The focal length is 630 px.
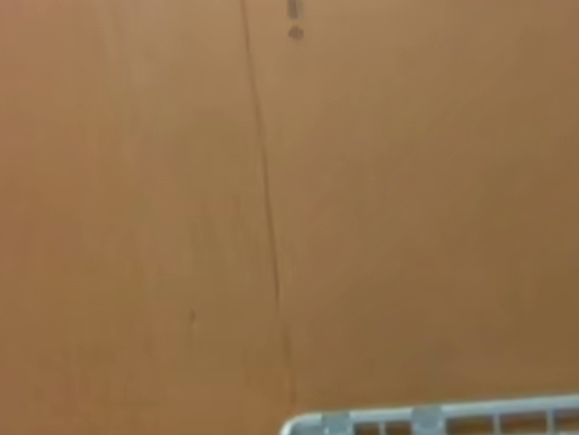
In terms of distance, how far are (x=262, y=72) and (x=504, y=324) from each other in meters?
0.349

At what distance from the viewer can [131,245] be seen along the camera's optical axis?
686 millimetres

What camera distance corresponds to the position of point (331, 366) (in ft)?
2.205

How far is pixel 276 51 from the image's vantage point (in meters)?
0.608

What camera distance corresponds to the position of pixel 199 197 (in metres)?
0.657

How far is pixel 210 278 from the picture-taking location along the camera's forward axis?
0.676 m

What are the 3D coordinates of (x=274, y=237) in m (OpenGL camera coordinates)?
(-0.016, -0.021, -0.652)

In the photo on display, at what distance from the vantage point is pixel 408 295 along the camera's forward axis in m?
0.637

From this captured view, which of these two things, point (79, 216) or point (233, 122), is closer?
point (233, 122)

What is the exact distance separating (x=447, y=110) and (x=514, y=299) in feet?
0.652

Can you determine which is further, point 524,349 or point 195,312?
point 195,312

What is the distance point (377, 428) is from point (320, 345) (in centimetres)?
10.4

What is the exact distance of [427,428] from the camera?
633mm

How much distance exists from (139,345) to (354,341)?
0.813 ft

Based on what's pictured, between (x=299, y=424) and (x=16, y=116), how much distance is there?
0.447m

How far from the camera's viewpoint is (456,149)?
0.596 metres

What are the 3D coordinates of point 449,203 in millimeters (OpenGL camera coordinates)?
(156, 14, -609)

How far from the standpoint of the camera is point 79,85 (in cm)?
65.6

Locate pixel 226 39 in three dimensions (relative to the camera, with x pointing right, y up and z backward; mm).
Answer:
(-62, 173, -615)

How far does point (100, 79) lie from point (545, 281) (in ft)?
1.615
